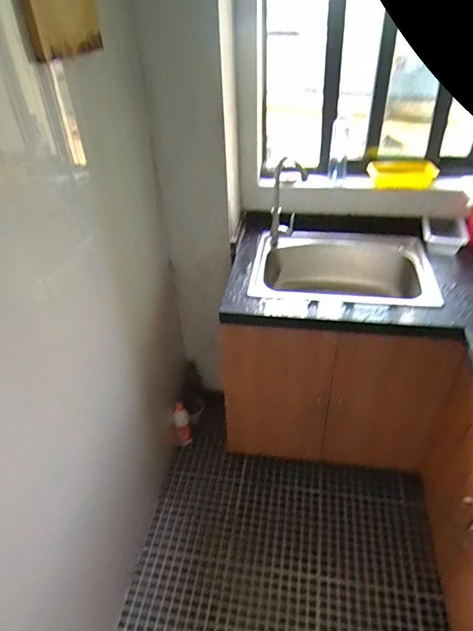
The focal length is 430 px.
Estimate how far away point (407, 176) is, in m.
1.46
